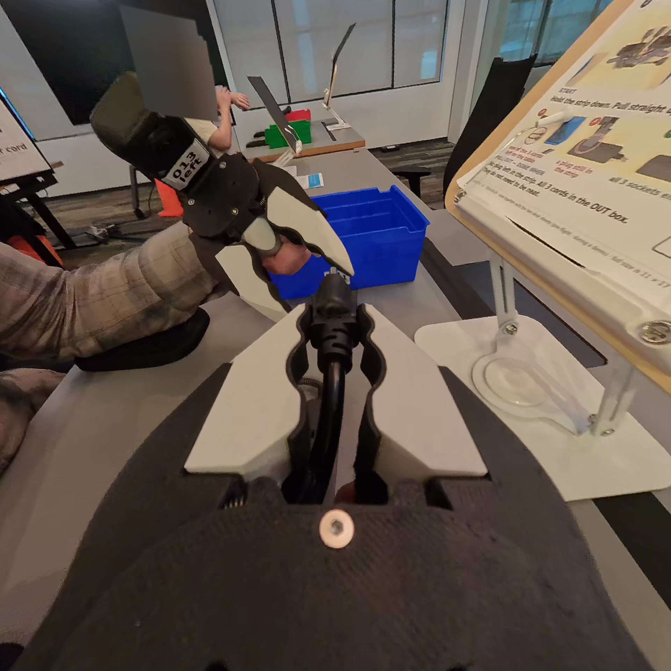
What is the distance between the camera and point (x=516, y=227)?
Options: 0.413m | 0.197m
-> 0.197m
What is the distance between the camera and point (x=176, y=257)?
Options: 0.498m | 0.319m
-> 0.319m
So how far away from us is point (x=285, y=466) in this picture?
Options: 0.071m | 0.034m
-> 0.071m
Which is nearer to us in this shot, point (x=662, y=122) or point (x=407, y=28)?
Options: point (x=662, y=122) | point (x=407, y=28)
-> point (x=662, y=122)
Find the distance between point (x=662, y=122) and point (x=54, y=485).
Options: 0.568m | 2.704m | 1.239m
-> 0.568m
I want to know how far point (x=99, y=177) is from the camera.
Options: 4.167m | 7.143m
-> 4.167m
